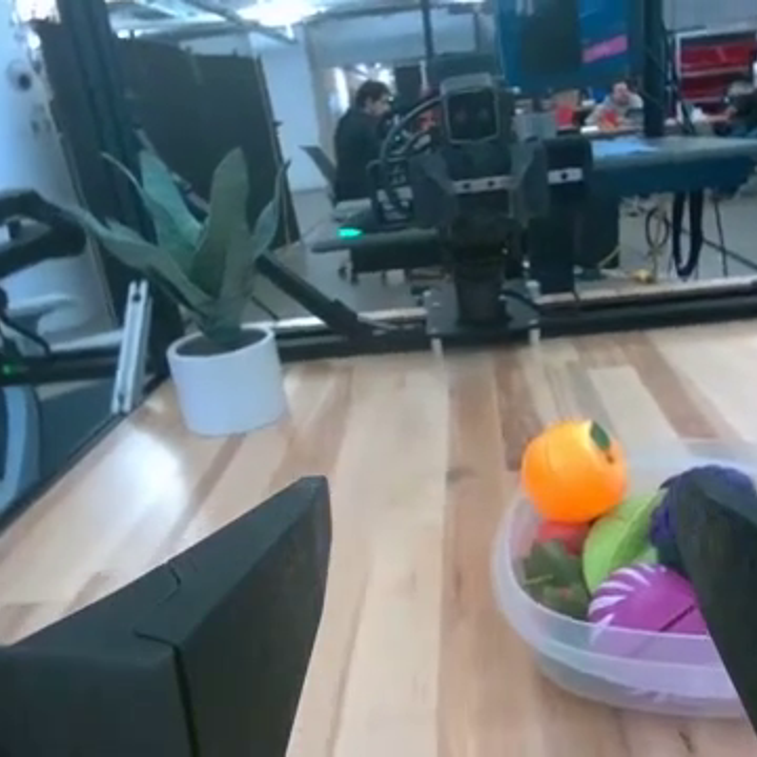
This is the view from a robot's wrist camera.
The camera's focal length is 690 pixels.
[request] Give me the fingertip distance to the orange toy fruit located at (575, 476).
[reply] Around 0.242 meters
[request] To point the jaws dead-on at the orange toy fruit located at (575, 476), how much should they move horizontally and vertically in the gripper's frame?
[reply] Right 0.056 meters; down 0.108 meters
